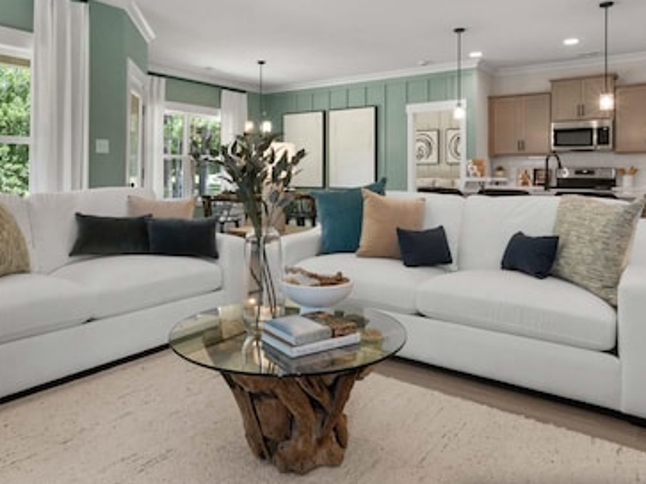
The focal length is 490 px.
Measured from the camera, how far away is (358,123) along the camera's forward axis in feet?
27.1

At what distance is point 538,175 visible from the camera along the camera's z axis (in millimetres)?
7409

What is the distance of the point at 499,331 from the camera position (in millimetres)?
2539

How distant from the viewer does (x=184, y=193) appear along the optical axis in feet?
26.7

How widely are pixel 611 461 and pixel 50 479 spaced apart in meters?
2.02

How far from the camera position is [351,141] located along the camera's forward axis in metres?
8.37

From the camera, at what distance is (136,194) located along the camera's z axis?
3545 mm

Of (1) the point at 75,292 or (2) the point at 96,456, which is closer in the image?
(2) the point at 96,456

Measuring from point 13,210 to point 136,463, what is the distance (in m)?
1.81

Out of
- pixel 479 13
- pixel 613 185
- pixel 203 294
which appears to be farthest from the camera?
pixel 613 185

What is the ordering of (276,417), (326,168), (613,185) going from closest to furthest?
(276,417)
(613,185)
(326,168)

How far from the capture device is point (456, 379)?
2.69m

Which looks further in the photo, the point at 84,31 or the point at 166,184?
the point at 166,184

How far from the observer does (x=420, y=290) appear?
109 inches

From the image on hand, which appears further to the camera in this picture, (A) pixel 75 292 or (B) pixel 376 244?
(B) pixel 376 244

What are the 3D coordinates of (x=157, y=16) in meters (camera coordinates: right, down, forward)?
(-1.76, -2.40, 4.95)

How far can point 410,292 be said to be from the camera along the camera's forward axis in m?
2.81

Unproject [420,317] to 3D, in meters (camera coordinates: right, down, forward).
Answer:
(0.53, 0.40, 2.79)

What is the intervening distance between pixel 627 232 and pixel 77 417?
106 inches

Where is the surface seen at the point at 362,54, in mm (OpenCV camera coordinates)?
(538, -2631, 6662)

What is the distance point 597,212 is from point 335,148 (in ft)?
20.4

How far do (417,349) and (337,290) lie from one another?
94 centimetres

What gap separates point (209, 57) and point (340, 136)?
269cm
